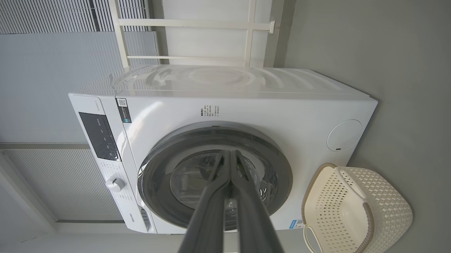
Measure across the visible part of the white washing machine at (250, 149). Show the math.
True size ~ 74.7 cm
Opposite edges: (91, 149), (354, 149)
Apparent size = 354 - 91 = 263 px
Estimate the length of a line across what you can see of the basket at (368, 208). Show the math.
True size ~ 29.5 cm
Opposite edges: (302, 208), (410, 208)
Apparent size = 410 - 302 = 108 px
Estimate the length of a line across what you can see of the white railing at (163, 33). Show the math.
True size ~ 78.1 cm
Opposite edges: (115, 33), (252, 33)
Apparent size = 252 - 115 = 137 px
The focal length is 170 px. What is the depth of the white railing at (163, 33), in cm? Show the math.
Distance = focal length * true size / apparent size = 170 * 78.1 / 137 = 96.9 cm
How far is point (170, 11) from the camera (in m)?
1.025
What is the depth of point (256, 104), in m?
0.416
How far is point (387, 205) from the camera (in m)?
0.348
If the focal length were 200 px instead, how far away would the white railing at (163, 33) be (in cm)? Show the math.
Distance = focal length * true size / apparent size = 200 * 78.1 / 137 = 114.0 cm
